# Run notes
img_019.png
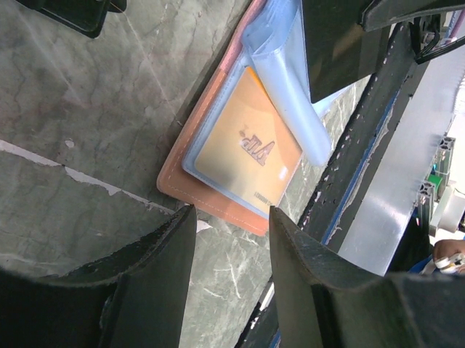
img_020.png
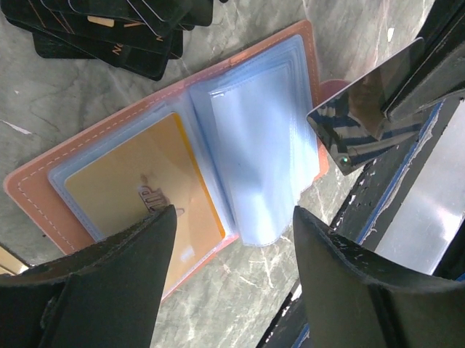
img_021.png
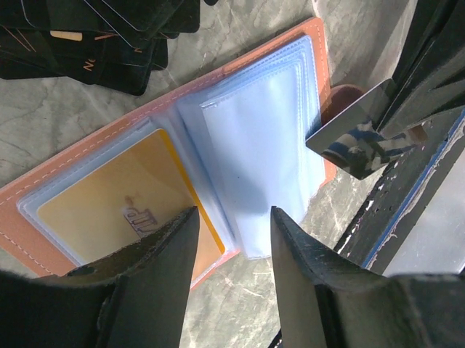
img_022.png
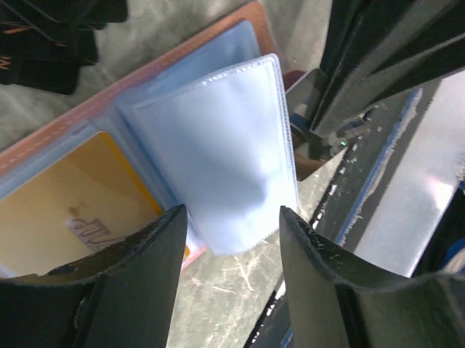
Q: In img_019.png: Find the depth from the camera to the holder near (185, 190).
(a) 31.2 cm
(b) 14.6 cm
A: b
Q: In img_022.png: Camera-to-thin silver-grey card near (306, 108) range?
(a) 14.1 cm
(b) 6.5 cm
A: a
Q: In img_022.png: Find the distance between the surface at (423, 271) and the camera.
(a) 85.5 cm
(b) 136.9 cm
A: a
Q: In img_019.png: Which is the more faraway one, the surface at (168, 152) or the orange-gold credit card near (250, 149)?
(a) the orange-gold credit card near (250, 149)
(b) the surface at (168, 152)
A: a
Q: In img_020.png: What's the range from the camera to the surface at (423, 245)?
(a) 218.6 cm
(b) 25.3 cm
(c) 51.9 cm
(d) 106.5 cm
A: c
